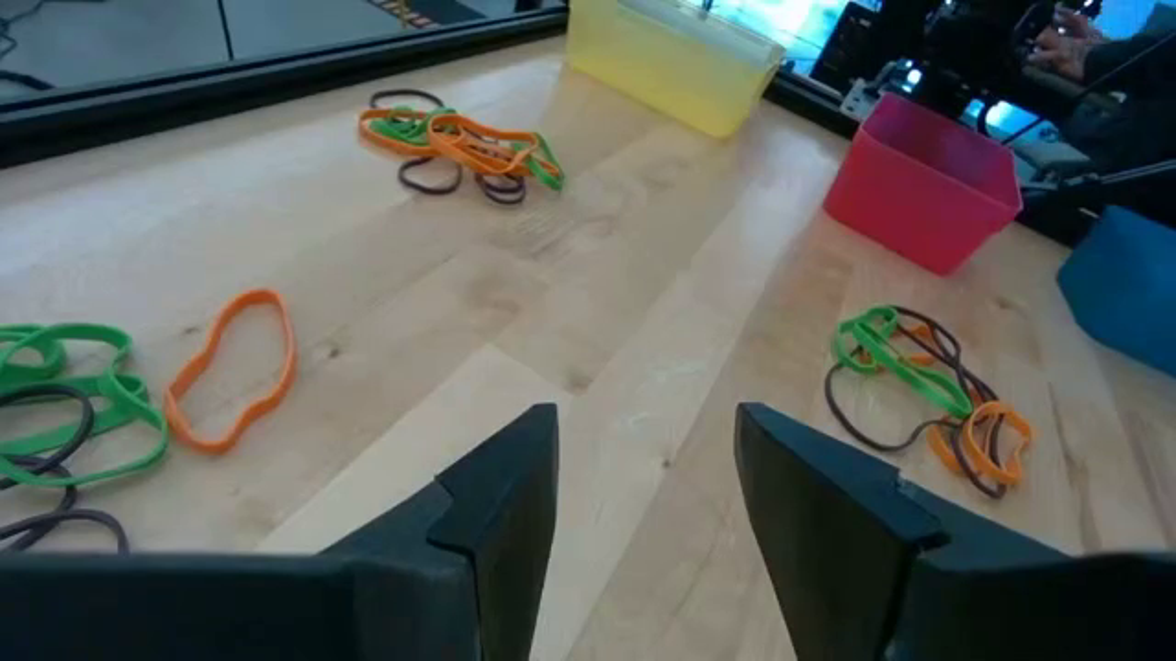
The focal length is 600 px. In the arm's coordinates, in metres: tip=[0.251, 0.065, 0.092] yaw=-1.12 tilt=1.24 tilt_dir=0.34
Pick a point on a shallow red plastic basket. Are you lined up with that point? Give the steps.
Shallow red plastic basket: pixel (925, 193)
Going straight down, the gripper lands at: (523, 660)
Offset right in the image ≈ 0.253 m
Offset up in the image ≈ 0.323 m
Image right, in the arm's axes = (cos(yaw), sin(yaw)) = (cos(-1.12), sin(-1.12)) = (0.436, -0.900)
Image up, in the arm's axes = (-sin(yaw), cos(yaw)) = (0.900, 0.436)
Move = offset right × image right + offset up × image up = 0.253 × (0.436, -0.900) + 0.323 × (0.900, 0.436) = (0.401, -0.087) m
New position = tip + move = (0.251, 0.065) + (0.401, -0.087) = (0.652, -0.022) m
Length of the move = √(0.401² + (-0.087)²) = 0.410 m
Lined up (within 0.02 m)? 0.410 ≥ 0.02, so no
